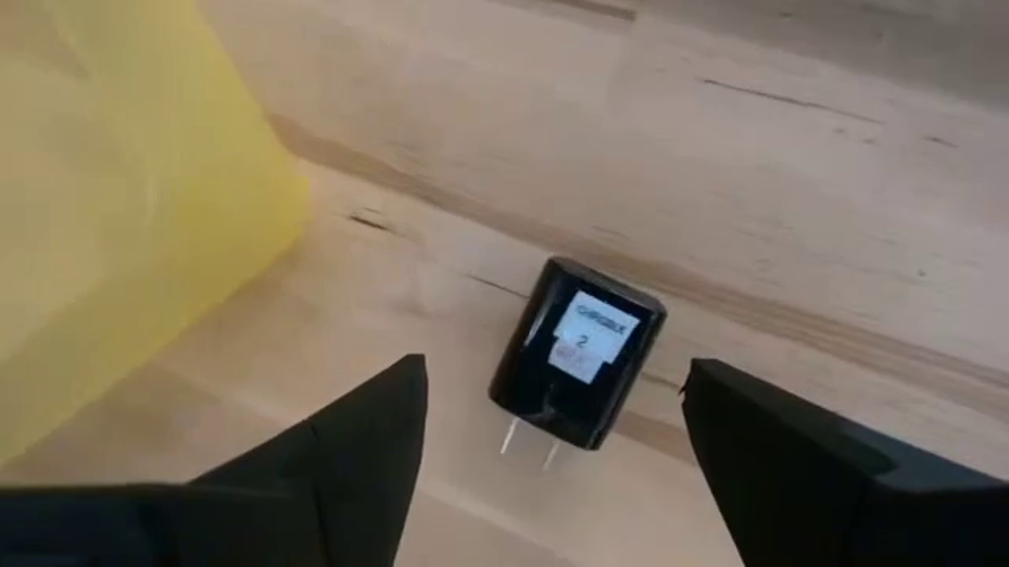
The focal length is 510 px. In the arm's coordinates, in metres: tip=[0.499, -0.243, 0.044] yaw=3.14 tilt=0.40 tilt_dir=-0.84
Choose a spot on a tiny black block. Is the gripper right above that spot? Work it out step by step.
Tiny black block: at (576, 355)
Going straight down, the gripper lands at: (574, 358)
Offset right in the picture ≈ 0.001 m
Offset up in the picture ≈ 0.001 m
Picture right, in the arm's axes = (cos(yaw), sin(yaw)) = (cos(3.14), sin(3.14)) = (-1.000, 0.002)
Picture up, in the arm's axes = (-sin(yaw), cos(yaw)) = (-0.002, -1.000)
Move = offset right × picture right + offset up × picture up = 0.001 × (-1.000, 0.002) + 0.001 × (-0.002, -1.000) = (-0.001, -0.001) m
Goal = tip + move = (0.499, -0.243) + (-0.001, -0.001) = (0.498, -0.244) m
Length of the move = √((-0.001)² + (-0.001)²) = 0.001 m
Lined up (within 0.02 m)? 0.001 < 0.02, so yes
